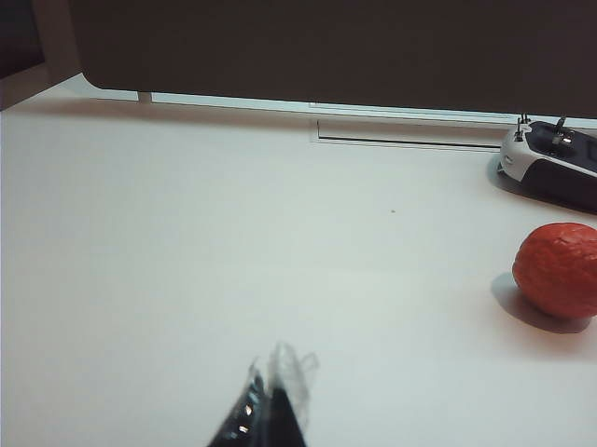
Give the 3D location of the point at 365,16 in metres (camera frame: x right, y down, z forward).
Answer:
(0.092, -0.328, 0.669)

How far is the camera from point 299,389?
266 mm

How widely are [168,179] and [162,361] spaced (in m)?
0.281

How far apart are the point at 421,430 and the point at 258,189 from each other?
12.78 inches

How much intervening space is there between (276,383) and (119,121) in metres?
0.556

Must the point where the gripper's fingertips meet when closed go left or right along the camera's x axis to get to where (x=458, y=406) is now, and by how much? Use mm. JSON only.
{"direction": "right", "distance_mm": 103}

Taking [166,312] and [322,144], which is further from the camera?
[322,144]

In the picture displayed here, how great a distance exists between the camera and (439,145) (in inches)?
26.13

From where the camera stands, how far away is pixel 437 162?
0.606m

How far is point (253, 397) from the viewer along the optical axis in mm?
260

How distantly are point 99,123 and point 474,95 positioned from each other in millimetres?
624

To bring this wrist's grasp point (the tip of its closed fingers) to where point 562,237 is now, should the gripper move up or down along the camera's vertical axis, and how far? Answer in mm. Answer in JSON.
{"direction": "up", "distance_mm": 28}

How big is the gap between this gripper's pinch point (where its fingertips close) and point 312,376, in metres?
0.191

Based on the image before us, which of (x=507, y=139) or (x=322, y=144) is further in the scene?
(x=322, y=144)

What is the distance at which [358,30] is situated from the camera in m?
0.681

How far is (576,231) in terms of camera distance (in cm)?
31.4

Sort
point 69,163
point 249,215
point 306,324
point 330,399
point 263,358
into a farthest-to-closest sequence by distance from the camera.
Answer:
point 69,163
point 249,215
point 306,324
point 263,358
point 330,399

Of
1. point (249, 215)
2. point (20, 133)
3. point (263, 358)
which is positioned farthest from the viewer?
point (20, 133)

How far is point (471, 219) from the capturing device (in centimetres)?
46.7

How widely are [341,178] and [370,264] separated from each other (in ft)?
0.604

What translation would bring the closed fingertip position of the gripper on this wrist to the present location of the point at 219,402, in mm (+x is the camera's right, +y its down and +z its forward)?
(-43, 69, 160)

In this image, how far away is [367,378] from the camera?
10.89 inches

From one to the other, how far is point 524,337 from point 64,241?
0.395 metres

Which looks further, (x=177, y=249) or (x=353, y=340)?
(x=177, y=249)

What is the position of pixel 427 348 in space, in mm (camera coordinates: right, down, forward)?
(86, 89, 302)

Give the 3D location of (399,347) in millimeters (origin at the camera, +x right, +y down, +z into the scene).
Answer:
(66, 88, 301)

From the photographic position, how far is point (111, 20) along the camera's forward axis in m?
0.680
